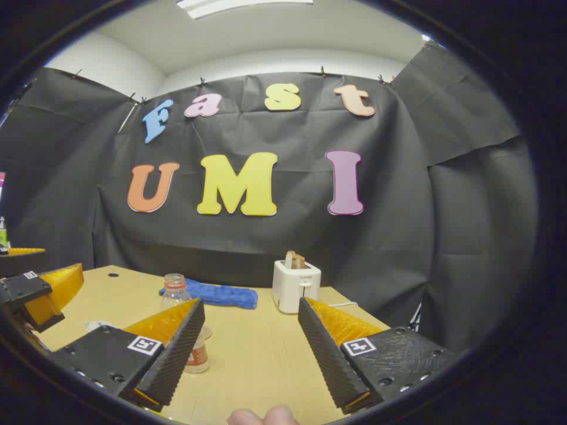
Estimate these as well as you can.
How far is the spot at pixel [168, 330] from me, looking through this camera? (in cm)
7.4cm, roughly.
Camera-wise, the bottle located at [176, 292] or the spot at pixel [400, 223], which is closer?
Should be the bottle located at [176, 292].
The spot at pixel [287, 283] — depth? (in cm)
Looks like 54.2cm.
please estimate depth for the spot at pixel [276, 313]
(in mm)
Around 549mm.
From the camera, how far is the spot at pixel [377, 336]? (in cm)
Approximately 6.8cm.
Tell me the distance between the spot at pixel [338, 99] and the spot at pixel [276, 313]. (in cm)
I'd say 121.3cm.
